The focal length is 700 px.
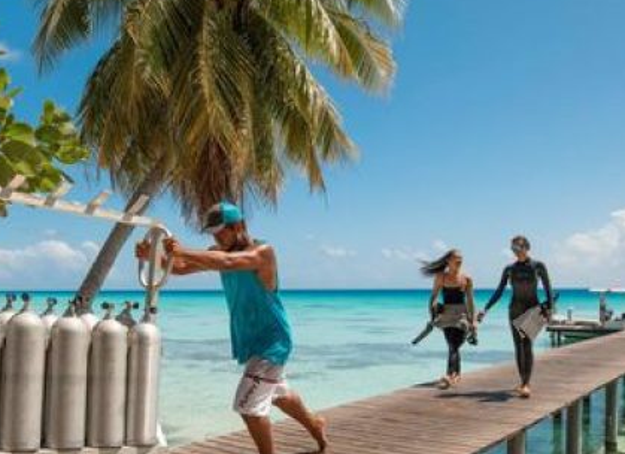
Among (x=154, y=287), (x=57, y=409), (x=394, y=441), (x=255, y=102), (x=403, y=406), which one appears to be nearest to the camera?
(x=57, y=409)

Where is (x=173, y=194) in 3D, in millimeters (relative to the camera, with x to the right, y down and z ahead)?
(-2879, -649, 14483)

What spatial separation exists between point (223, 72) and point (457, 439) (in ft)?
23.9

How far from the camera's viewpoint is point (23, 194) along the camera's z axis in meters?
4.17

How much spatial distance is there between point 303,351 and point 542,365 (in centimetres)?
3261

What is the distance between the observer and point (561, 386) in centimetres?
1297

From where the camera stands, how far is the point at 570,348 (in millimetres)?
21217

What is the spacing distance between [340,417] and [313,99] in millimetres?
6329

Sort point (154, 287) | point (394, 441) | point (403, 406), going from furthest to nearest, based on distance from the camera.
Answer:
point (403, 406) → point (394, 441) → point (154, 287)

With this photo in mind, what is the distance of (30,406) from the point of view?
3.92 m

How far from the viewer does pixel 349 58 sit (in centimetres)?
1395

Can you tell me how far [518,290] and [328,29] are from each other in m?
5.75

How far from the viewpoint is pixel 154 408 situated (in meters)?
4.37

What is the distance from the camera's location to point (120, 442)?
168 inches

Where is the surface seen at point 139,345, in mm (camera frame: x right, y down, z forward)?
(-1105, 756, 4373)

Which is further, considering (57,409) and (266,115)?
(266,115)

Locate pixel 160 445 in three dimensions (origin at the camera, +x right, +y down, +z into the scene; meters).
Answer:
(-1.02, 1.47, 4.55)

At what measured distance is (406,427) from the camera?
893cm

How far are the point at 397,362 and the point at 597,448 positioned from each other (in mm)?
24801

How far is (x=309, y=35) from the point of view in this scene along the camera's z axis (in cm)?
1296

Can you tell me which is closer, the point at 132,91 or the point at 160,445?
the point at 160,445

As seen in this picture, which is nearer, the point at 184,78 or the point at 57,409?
the point at 57,409

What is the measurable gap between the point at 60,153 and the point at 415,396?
8656mm
